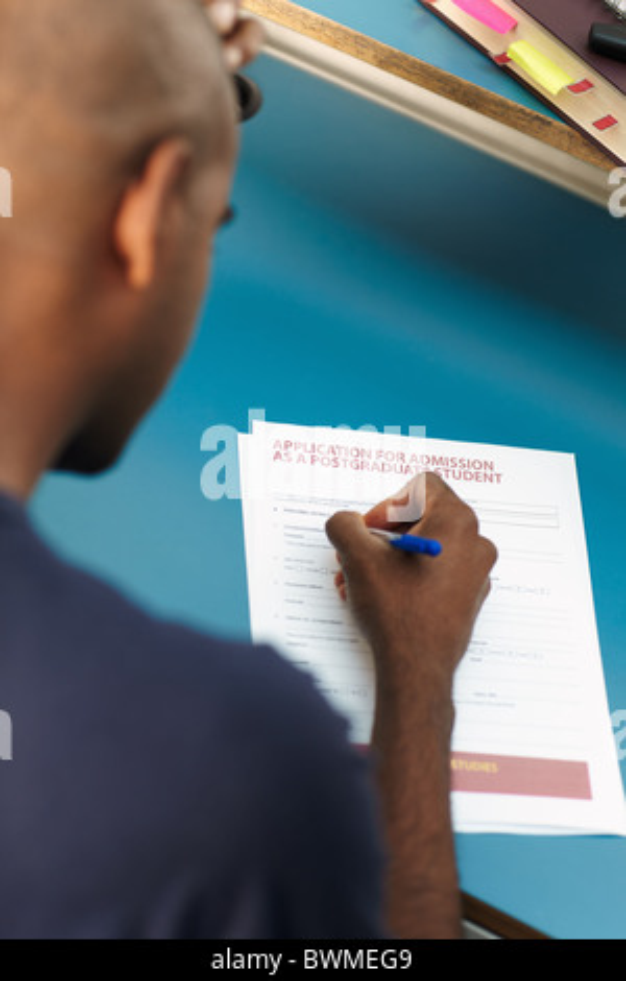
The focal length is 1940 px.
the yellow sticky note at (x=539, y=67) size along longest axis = 0.05 metres
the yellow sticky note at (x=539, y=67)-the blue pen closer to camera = the blue pen
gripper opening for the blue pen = 0.01 metres
